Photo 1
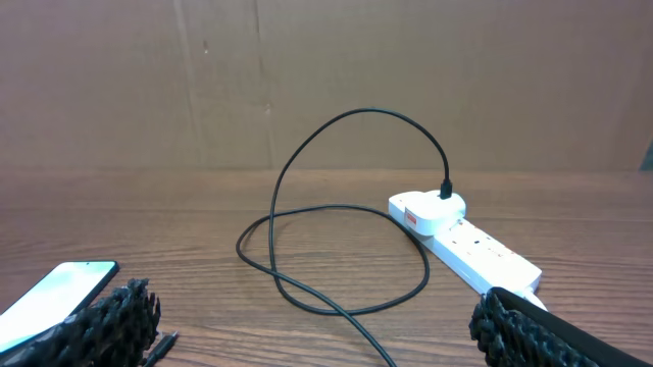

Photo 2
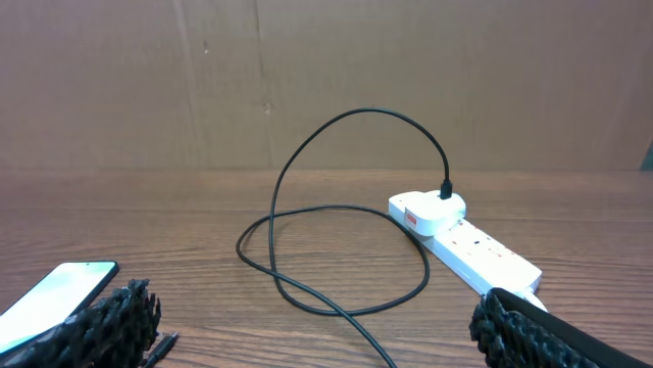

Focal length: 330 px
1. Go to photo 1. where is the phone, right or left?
left
